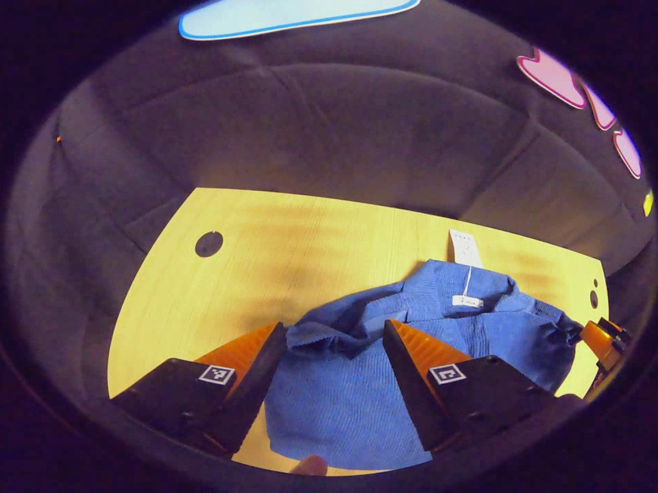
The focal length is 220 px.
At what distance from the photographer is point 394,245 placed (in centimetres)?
34.7

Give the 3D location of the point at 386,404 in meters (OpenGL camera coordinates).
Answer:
(0.065, -0.205, -0.183)

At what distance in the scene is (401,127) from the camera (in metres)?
0.223

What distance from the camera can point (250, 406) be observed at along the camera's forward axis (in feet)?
0.229

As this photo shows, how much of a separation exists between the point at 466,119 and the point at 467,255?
0.806 ft

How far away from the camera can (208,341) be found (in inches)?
10.68

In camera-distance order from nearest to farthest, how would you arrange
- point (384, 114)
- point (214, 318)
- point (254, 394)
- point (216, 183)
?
point (254, 394)
point (384, 114)
point (214, 318)
point (216, 183)

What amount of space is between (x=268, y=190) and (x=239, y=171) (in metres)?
0.073

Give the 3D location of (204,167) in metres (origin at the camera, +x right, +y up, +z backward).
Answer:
(-0.241, 0.176, -0.352)

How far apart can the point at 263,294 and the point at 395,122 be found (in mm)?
323

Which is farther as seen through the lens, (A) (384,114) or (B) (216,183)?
(B) (216,183)

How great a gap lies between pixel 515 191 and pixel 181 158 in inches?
23.68

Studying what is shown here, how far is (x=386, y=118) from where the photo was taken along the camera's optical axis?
21.5cm

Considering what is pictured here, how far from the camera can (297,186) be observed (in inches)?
14.86

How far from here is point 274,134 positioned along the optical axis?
0.873 ft

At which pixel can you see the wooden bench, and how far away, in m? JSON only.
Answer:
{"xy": [277, 246], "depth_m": 0.361}

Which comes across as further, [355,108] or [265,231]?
[265,231]

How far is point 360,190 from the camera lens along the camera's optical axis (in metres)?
0.359

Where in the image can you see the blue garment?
(414, 322)
